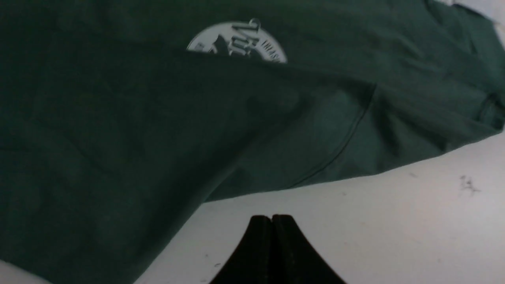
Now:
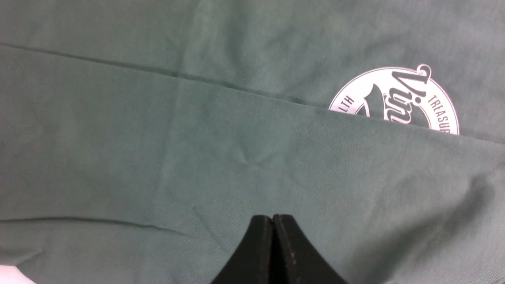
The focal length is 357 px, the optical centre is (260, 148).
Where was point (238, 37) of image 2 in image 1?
[104, 4]
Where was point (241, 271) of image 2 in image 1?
on the gripper
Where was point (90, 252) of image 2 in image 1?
out of view
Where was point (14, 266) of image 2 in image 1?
out of view
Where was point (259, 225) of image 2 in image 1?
on the gripper
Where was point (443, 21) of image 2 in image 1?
out of view
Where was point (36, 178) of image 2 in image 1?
out of view
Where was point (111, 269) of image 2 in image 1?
out of view
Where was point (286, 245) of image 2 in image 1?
on the gripper
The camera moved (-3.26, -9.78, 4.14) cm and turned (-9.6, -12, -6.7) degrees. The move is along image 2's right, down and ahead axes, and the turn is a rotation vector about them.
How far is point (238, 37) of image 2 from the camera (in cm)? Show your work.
Same point in image 1: (104, 4)
Lens distortion: small
With the camera's turn undone = (104, 4) rotated by (9.6, 12, 6.7) degrees = (198, -73)
Parallax in y = -73 − 37 = -110 px
Pixels from centre = -73 − 148 = -221 px
Depth = (focal length × move down − pixels from centre × move ahead) / parallax = (357 × (-9.78) − (-221) × 4.14) / (-110) = (-3491.46 − (-914.94)) / (-110) = -2576.52 / (-110) = 23.4 cm
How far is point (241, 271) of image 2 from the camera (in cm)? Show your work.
Same point in image 1: it moves with the camera, so can't triangulate
Depth ≈ 8.1 cm
